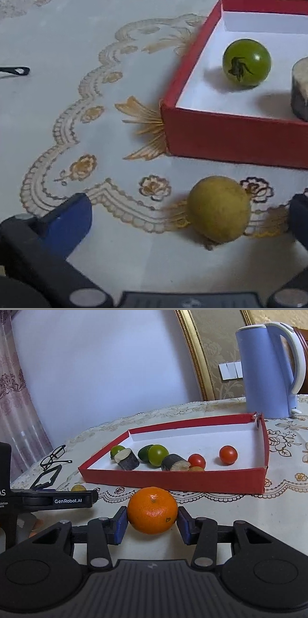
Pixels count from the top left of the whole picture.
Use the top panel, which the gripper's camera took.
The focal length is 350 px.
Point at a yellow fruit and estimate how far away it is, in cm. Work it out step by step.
Position in the image: (218, 208)
Opposite edges: (188, 194), (249, 224)
Span in the image = √((249 − 188)² + (224 − 194)²) = 68 px
Real span ≈ 2.9 cm
Depth = focal length × real span ÷ span in the image = 350 × 2.9 ÷ 68 = 14.9 cm
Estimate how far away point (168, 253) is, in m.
0.15
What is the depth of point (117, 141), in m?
0.21
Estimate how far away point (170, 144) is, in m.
0.20
